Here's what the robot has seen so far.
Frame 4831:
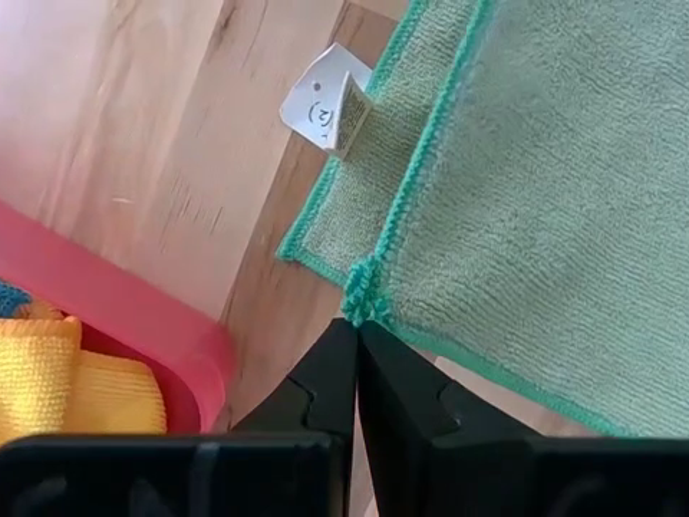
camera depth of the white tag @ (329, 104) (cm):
18.3
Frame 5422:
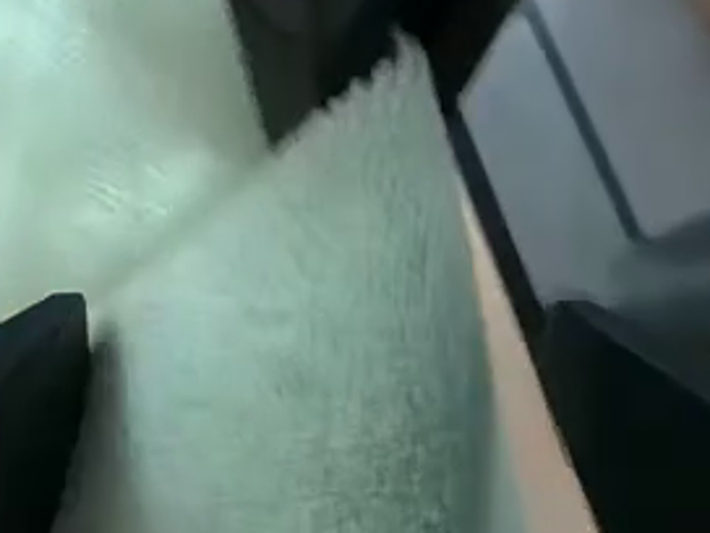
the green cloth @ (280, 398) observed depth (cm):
10.2
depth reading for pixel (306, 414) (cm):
10.1
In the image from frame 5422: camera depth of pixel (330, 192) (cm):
10.5
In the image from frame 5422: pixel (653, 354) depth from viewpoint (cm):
9.1
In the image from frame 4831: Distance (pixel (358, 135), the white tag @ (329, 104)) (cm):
1.7
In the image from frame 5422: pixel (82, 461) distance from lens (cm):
10.3
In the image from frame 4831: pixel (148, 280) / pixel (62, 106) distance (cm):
8.1
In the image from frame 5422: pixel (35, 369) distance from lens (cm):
8.3
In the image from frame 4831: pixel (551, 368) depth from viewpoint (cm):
18.9
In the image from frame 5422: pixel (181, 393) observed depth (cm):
10.3
